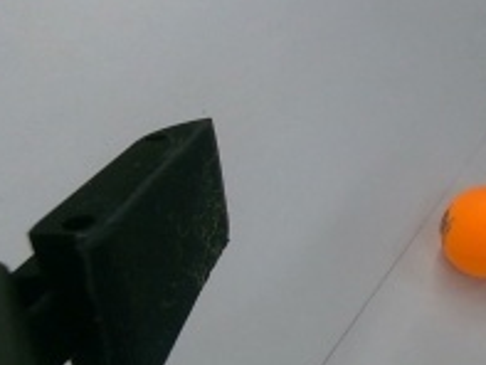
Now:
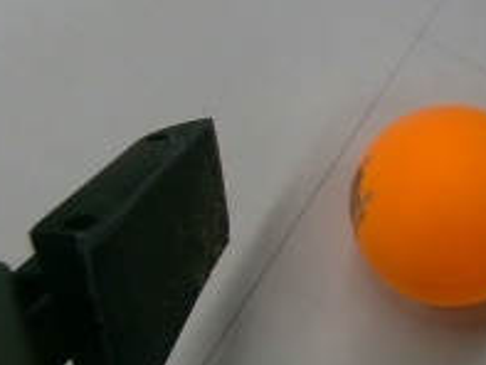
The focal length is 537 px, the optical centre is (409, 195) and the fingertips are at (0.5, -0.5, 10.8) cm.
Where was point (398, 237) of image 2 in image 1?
[465, 235]
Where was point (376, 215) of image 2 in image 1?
[456, 228]
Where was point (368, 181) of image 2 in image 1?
[453, 213]
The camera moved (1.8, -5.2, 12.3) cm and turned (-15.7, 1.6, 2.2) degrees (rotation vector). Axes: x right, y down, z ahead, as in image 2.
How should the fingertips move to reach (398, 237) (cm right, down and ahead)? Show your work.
Same point in image 1: (465, 235)
Lens distortion: small
With the camera's turn undone = (465, 235) rotated by (15.7, -1.6, -2.2) degrees = (449, 84)
Parallax in y = 84 - 237 = -153 px
Pixels from centre = 84 - 195 = -111 px
Depth = (focal length * move down - pixels from centre * move ahead) / parallax = (537 * (-5.2) - (-111) * 12.3) / (-153) = (-2792.4 - (-1365.3)) / (-153) = -1427.1 / (-153) = 9.3 cm
Right of the camera = (x - centre x) * depth / focal length = (398 - 409) * 9.3 / 537 = -0.2 cm
Down from the camera = (y - centre y) * depth / focal length = (237 - 195) * 9.3 / 537 = 0.7 cm
From the fingertips = (right, down, depth) - fingertips = (-0.2, 0.7, 9.3) - (0.5, -0.5, 10.8) = (-0.7, 1.2, -1.5) cm
Between the fingers? yes
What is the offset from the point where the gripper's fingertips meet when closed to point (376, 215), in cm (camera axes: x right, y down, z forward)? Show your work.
Same point in image 1: (456, 228)
Lens distortion: small
With the camera's turn undone = (456, 228) rotated by (15.7, -1.6, -2.2) degrees = (440, 78)
Parallax in y = 78 - 215 = -137 px
Pixels from centre = 78 - 195 = -117 px
Depth = (focal length * move down - pixels from centre * move ahead) / parallax = (537 * (-5.2) - (-117) * 12.3) / (-137) = (-2792.4 - (-1439.1)) / (-137) = -1353.3 / (-137) = 9.9 cm
Right of the camera = (x - centre x) * depth / focal length = (376 - 409) * 9.9 / 537 = -0.6 cm
Down from the camera = (y - centre y) * depth / focal length = (215 - 195) * 9.9 / 537 = 0.4 cm
From the fingertips = (right, down, depth) - fingertips = (-0.6, 0.4, 9.9) - (0.5, -0.5, 10.8) = (-1.1, 0.9, -0.9) cm
Between the fingers? yes
